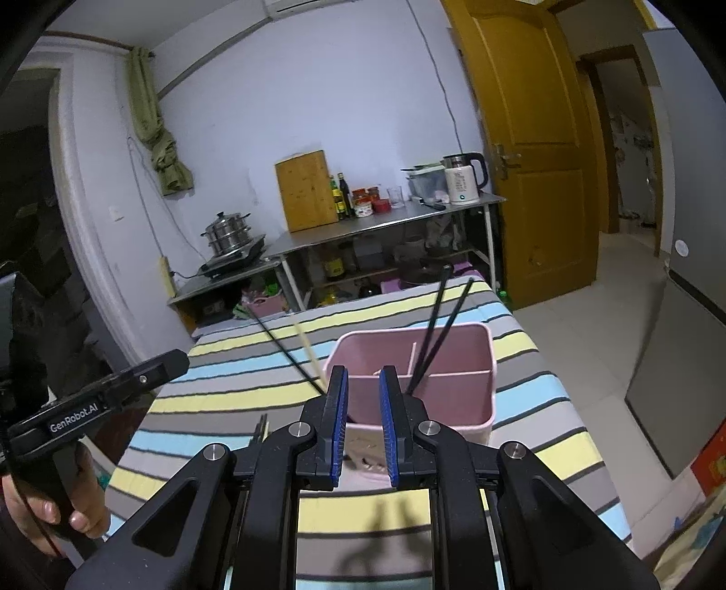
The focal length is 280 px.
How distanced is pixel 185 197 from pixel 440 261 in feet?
5.467

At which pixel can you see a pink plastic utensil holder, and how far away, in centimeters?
[453, 400], 23.0 centimeters

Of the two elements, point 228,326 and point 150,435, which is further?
point 228,326

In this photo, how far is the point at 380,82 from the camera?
4.063 ft

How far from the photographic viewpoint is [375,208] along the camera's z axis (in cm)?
148.1

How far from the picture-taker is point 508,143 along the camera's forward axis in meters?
1.086

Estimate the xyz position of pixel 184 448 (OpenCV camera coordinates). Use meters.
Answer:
(-0.296, 0.242, 0.353)

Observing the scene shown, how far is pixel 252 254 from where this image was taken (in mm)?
1332

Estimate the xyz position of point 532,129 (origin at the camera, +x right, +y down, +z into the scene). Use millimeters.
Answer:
(898, -914, 1038)

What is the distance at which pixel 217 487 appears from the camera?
0.052 metres

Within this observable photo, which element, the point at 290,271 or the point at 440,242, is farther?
the point at 440,242

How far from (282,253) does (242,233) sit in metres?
0.333

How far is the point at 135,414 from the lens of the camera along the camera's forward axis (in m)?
1.480

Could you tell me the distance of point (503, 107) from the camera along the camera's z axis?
3.292 ft

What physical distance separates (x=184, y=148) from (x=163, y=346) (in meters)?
1.249

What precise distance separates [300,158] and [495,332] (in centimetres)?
144.7

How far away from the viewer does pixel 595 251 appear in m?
1.382
